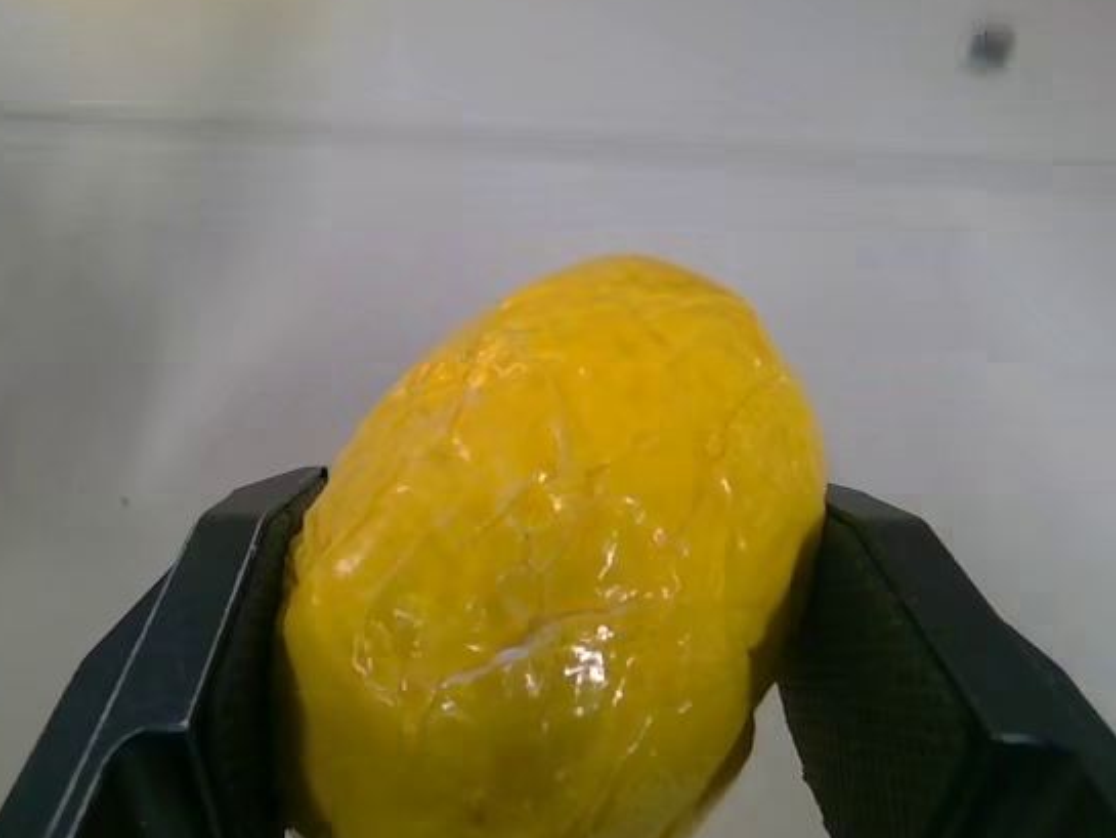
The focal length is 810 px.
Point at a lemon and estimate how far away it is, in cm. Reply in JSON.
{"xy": [551, 554], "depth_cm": 6.3}
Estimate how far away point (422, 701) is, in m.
0.060
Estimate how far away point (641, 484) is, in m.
0.065
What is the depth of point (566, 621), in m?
0.062
